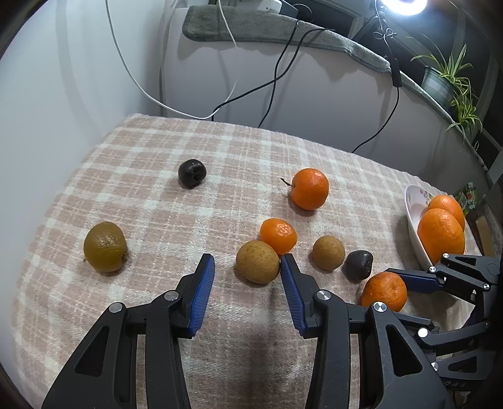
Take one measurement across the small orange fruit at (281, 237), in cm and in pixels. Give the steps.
Actual size ~ 2.8 cm
Edges: (262, 222), (293, 246)
Size in pixels = sqrt((293 - 262)**2 + (246 - 222)**2) = 39 px
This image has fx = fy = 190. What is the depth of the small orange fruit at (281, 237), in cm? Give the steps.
Depth = focal length * actual size / size in pixels = 190 * 2.8 / 39 = 13.6 cm
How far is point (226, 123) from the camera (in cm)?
24.7
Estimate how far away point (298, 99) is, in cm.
35.7
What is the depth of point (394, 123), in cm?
35.4
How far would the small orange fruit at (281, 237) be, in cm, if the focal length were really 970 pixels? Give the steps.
Depth = focal length * actual size / size in pixels = 970 * 2.8 / 39 = 69.6 cm
